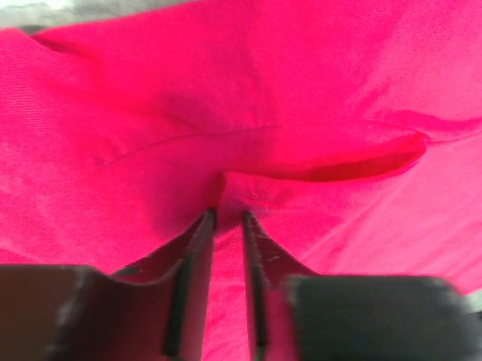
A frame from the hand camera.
Distance between end-effector fingertips and the crimson-pink cloth t-shirt seen at (x=241, y=113) (cm)?
Answer: ~5.3 cm
